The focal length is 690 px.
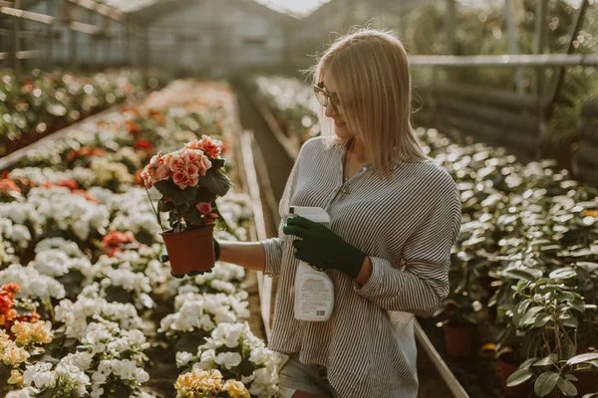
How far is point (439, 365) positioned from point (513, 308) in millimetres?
787

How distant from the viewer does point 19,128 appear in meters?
5.75

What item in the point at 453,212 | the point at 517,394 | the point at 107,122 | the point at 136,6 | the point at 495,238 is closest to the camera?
the point at 453,212

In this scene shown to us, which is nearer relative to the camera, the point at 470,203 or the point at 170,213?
the point at 170,213

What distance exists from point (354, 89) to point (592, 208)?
1.98 metres

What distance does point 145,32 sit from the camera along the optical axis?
111ft

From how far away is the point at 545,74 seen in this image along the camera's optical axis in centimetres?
634

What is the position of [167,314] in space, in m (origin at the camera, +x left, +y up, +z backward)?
(0.57, -0.50, -2.99)

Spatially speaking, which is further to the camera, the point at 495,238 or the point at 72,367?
the point at 495,238

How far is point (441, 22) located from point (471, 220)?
33.3ft

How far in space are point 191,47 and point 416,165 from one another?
39.3 meters

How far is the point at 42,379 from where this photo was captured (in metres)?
1.87

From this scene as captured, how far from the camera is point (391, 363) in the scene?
6.40ft

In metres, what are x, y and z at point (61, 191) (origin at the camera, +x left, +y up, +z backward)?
(1.39, 0.04, -4.03)

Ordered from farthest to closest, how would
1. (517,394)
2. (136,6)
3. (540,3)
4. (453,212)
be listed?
1. (136,6)
2. (540,3)
3. (517,394)
4. (453,212)

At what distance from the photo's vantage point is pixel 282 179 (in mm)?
8094

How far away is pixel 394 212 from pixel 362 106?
0.31 m

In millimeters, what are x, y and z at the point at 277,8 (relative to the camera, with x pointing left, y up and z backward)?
(1181, 10522, -37969)

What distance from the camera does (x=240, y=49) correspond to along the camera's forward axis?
4012 cm

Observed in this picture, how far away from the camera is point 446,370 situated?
9.87 feet

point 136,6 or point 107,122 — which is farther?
point 136,6

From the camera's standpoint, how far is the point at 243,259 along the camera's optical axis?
212 centimetres

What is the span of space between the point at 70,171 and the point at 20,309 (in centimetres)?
264
